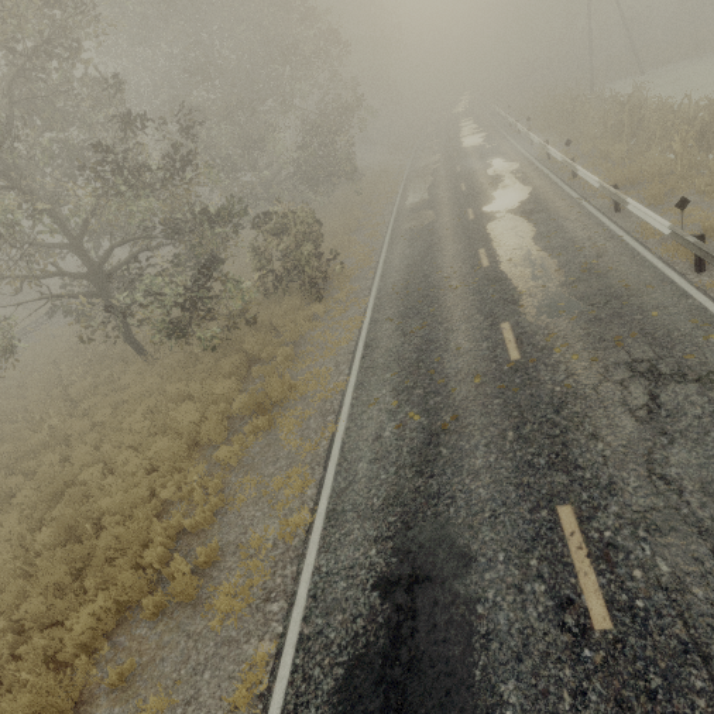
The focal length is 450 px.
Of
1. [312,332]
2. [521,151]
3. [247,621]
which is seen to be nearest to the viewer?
[247,621]

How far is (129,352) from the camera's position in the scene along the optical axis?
1863cm

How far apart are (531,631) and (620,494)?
2.06 m

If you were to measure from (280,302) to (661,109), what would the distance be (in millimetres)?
16225

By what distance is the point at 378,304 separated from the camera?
13.7 meters

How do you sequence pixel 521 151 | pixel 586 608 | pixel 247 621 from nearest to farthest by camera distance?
pixel 586 608 → pixel 247 621 → pixel 521 151

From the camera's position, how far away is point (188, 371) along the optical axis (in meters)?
14.4

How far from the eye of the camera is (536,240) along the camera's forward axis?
13165mm

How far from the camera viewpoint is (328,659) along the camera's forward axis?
526 cm

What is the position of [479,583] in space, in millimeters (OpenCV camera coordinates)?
(1452, 2674, 5212)

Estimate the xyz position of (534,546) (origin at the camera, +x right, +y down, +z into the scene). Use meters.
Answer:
(2.16, 2.30, 5.31)

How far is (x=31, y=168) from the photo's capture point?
14715 mm

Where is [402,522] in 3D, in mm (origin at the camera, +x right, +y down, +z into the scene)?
(676, 2383, 6429)

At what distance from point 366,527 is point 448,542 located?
4.38 ft

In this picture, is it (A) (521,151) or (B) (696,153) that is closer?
(B) (696,153)

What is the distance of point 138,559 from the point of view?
7753 millimetres

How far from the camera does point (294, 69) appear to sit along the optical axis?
2427 cm

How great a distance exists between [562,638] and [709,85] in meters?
33.9

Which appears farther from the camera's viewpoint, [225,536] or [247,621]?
[225,536]

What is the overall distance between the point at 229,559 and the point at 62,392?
1276 centimetres

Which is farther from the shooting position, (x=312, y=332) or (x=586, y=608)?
(x=312, y=332)
